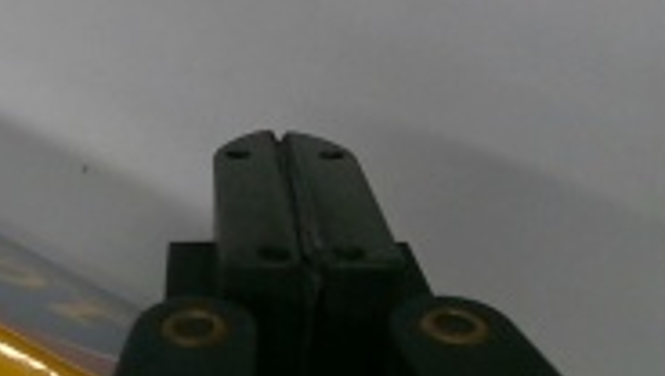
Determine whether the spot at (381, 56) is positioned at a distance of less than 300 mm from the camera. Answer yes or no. Yes
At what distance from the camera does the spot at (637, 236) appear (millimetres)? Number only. 159
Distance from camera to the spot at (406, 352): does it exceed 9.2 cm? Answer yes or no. No
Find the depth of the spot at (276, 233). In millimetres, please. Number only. 85
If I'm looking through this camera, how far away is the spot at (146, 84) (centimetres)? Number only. 14.8
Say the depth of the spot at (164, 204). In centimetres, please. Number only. 14.7
